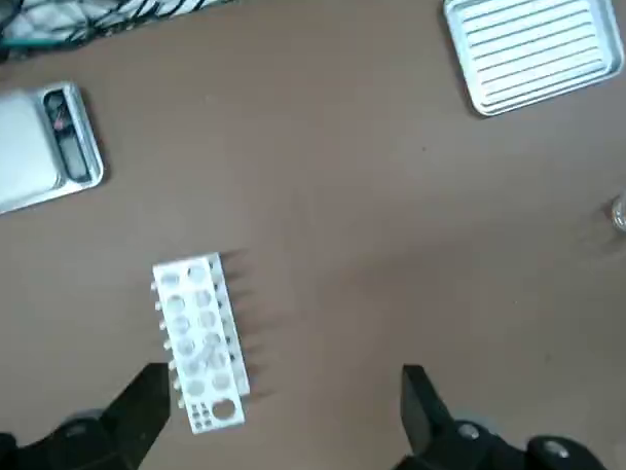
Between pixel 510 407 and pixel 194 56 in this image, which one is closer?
pixel 194 56

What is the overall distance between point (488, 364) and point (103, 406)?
1.991 feet

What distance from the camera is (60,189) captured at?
56.9 centimetres

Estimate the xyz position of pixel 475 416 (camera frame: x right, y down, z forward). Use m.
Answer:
(0.264, 0.294, 0.641)

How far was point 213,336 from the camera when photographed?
0.508 meters

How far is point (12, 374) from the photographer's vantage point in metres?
0.583

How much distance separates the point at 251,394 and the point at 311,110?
446mm

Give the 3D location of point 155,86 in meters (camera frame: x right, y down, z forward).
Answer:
(-0.234, -0.220, 0.591)

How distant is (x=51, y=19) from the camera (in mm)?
576

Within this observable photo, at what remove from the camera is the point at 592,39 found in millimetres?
637

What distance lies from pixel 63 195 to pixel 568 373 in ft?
2.770

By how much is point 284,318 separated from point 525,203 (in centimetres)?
42.6

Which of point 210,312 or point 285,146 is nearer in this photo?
point 210,312

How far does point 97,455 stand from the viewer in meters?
0.083

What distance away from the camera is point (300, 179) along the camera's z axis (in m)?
0.611

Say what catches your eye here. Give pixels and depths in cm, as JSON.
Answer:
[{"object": "white test tube rack", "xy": [199, 342], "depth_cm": 50.6}]

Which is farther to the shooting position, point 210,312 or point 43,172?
point 43,172

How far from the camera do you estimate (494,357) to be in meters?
0.641
